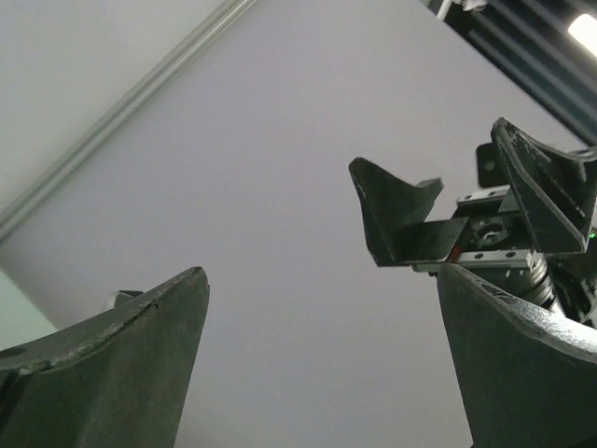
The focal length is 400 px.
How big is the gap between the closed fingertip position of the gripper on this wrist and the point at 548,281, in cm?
21.5

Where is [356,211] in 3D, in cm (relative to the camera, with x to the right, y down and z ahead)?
(11.5, -2.5, 78.0)

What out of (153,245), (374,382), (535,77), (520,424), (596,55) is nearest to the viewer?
(520,424)

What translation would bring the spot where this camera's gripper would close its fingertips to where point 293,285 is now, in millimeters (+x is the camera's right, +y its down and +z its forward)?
(-17, 99, 621)

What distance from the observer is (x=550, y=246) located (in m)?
0.203

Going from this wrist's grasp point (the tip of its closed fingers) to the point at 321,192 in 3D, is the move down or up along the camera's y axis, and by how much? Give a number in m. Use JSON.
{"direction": "up", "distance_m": 0.080}

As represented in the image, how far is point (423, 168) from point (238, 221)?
381 mm

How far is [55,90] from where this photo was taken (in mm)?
678

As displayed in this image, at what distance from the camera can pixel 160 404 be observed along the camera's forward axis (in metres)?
0.110

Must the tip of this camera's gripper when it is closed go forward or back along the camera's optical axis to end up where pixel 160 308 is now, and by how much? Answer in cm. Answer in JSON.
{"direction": "back", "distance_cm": 3.9}

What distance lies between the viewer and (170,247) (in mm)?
794

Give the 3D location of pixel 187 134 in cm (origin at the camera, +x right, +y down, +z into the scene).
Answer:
(-22.0, -17.9, 82.1)

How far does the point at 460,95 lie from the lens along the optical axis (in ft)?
2.610

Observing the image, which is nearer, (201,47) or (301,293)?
(301,293)

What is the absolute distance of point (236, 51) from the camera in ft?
2.748

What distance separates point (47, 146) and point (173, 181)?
0.221 meters

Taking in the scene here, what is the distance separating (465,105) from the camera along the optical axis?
2.600 ft

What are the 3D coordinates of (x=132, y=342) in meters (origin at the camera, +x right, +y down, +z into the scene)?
(-0.038, 0.027, 0.095)

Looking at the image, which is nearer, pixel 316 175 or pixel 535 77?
pixel 316 175

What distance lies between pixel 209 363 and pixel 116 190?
383mm

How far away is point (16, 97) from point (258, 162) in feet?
1.298

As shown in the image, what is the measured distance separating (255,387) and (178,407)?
0.677m

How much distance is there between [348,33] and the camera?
2.715 ft

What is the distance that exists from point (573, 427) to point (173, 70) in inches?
34.98

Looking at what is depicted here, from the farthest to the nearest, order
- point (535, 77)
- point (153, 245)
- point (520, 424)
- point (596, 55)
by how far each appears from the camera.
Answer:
point (535, 77)
point (596, 55)
point (153, 245)
point (520, 424)

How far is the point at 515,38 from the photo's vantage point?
205.6 centimetres

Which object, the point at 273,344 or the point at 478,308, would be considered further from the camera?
the point at 273,344
